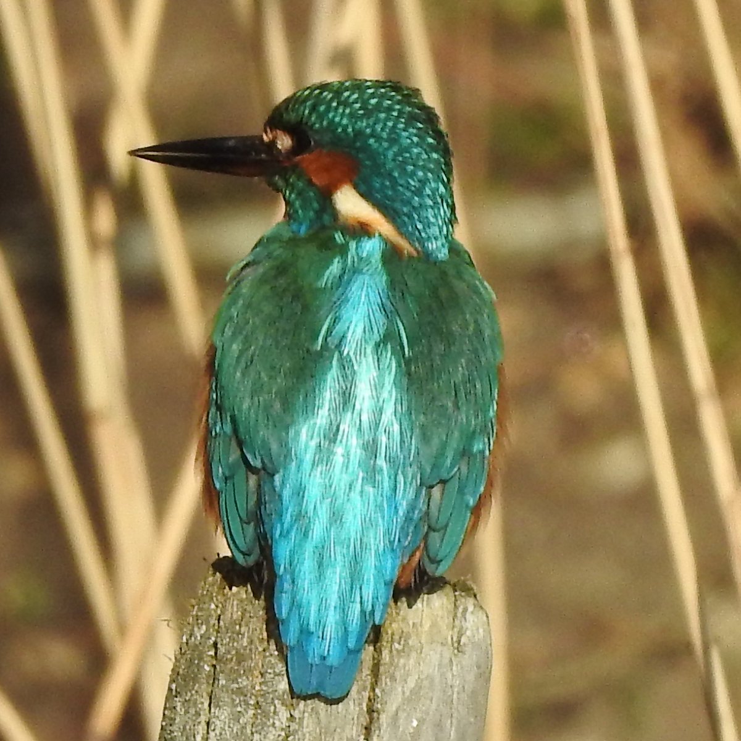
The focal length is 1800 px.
the perched bird camera distance:
37 centimeters
line length the spot at pixel (349, 336) to the spot at pixel (457, 276):
4 centimeters
straight-line distance the perched bird at (349, 368) to the spot at pixel (415, 633):
6 centimeters
lens-to-spot at pixel (637, 102) distance:
41 centimeters
further back: the spot at pixel (415, 633) or the spot at pixel (457, 276):
The spot at pixel (457, 276)
the spot at pixel (349, 336) depth estimate:
37 centimeters
